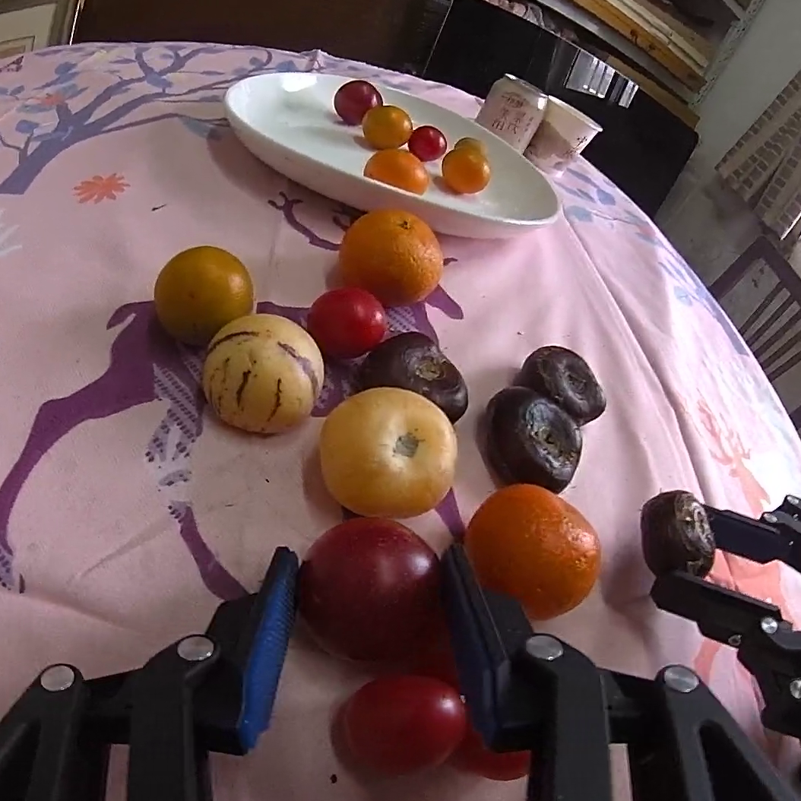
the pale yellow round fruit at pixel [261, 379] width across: 39 mm
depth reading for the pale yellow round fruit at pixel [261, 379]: 138 mm
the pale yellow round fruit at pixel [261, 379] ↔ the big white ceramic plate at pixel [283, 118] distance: 282 mm
